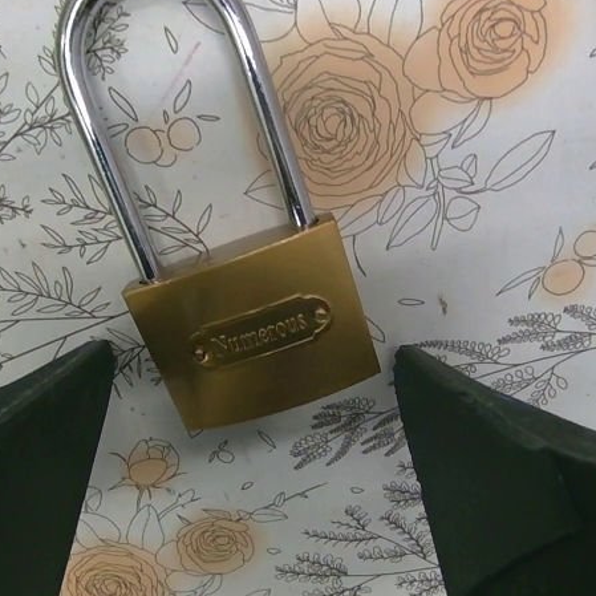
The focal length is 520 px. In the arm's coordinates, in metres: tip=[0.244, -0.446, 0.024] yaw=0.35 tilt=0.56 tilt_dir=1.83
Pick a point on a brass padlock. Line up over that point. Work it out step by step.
Brass padlock: pixel (254, 327)
Spot straight below the gripper: (251, 355)
Offset right in the image ~ 0.000 m
Offset up in the image ~ 0.015 m
Image right, in the arm's axes = (cos(yaw), sin(yaw)) = (cos(0.35), sin(0.35)) = (0.939, 0.343)
Image up, in the arm's axes = (-sin(yaw), cos(yaw)) = (-0.343, 0.939)
Move = offset right * image right + offset up * image up = 0.000 * (0.939, 0.343) + 0.015 * (-0.343, 0.939) = (-0.005, 0.014) m
Goal = tip + move = (0.244, -0.446) + (-0.005, 0.014) = (0.239, -0.432) m
Distance to move = sqrt((-0.005)**2 + 0.014**2) = 0.015 m
Already lined up (within 0.02 m)? 0.015 < 0.02, so yes
